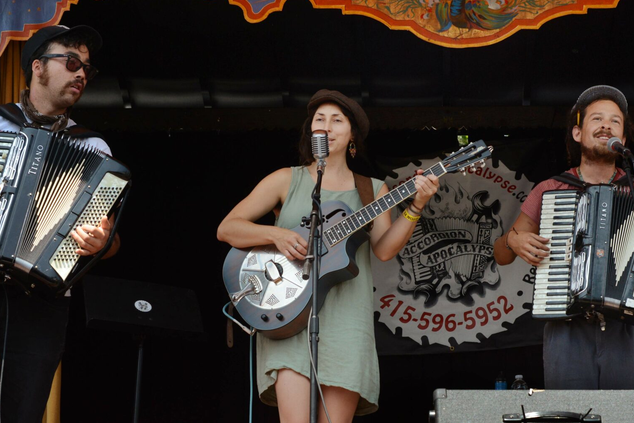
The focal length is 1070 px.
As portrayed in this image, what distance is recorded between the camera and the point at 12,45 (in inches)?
208

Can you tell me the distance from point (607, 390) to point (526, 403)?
1.75 ft

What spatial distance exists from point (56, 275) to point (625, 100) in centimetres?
290

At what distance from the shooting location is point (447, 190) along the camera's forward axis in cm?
713

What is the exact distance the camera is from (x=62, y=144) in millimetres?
4366

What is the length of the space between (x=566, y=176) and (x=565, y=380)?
3.27ft

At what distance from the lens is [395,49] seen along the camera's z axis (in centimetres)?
679

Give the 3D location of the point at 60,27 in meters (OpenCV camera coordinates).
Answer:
(-1.14, -0.82, 4.90)

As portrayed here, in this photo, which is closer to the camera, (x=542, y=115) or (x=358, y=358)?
(x=358, y=358)

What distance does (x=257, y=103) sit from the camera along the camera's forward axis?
729 cm

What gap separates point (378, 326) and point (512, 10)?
2657 mm

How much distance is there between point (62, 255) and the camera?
422cm

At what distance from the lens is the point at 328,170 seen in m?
4.98

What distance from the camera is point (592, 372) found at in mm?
4576

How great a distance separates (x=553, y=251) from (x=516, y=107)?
266 cm

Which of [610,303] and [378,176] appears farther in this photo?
[378,176]

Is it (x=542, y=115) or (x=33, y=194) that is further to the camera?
(x=542, y=115)

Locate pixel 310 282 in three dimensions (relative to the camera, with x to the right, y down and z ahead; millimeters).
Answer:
(-28, 303, 4580)

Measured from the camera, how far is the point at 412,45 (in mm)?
6748

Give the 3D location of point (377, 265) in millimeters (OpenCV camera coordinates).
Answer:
(404, 358, 7073)

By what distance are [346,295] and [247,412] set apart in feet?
7.74
